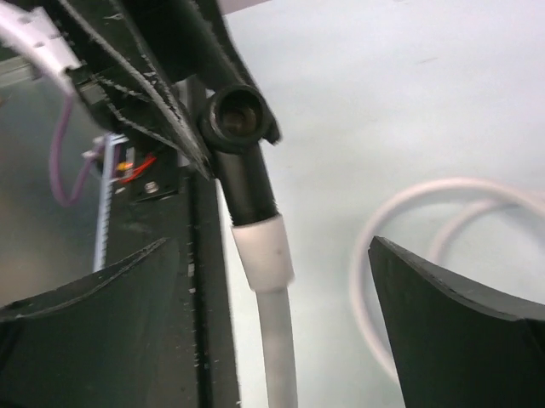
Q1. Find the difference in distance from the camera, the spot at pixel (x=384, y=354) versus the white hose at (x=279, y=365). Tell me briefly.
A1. Estimated 16.4 cm.

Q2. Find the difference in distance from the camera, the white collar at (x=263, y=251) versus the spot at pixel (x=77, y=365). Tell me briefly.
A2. Just about 5.8 cm.

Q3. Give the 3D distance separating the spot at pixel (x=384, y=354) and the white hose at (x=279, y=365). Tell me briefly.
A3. About 20.4 cm.

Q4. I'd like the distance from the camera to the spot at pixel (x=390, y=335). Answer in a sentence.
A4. It's about 12.5 cm away.

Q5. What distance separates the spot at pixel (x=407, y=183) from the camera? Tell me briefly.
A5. Roughly 37.8 cm.

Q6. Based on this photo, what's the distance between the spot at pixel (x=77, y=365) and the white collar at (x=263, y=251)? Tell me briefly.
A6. Somewhere around 7.3 cm.

